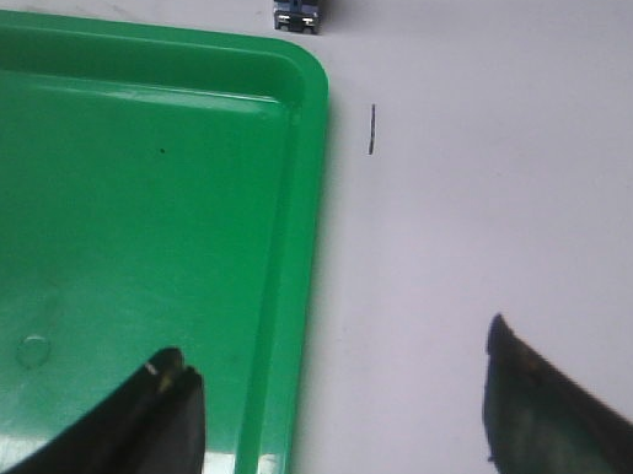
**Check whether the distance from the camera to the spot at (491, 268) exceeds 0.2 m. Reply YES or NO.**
YES

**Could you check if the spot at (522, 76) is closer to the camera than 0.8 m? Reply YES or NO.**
YES

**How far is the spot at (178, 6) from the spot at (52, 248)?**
approximately 0.190 m

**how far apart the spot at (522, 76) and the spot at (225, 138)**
approximately 0.201 m

